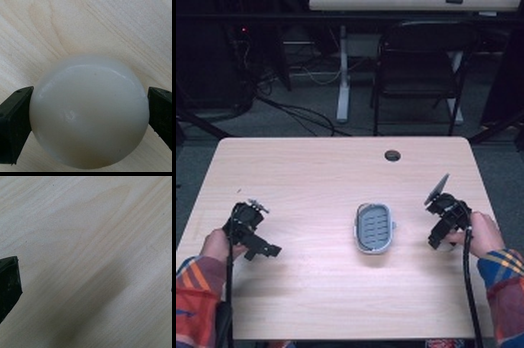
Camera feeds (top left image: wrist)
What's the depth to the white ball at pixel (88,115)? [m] 0.075
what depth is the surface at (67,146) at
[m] 0.079
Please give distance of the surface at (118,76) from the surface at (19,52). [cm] 7.0
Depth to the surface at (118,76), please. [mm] 73
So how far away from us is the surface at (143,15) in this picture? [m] 0.103
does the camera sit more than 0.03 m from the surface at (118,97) Yep
